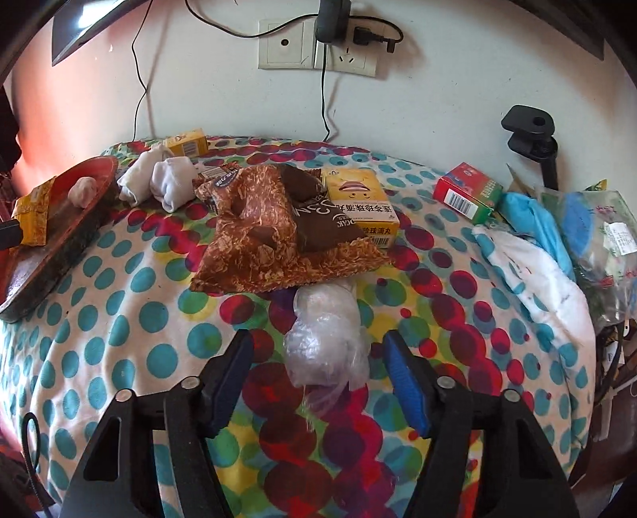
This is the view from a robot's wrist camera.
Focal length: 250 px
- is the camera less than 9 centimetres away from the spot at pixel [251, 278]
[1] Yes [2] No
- [2] No
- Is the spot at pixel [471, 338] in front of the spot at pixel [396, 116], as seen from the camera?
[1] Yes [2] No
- [1] Yes
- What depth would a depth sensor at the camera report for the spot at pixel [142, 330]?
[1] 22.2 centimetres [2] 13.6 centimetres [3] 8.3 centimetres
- [2] 13.6 centimetres
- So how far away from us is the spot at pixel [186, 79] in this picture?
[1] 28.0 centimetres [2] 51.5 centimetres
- [1] 28.0 centimetres
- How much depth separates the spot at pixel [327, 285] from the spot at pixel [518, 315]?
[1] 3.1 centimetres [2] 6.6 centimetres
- [1] 3.1 centimetres
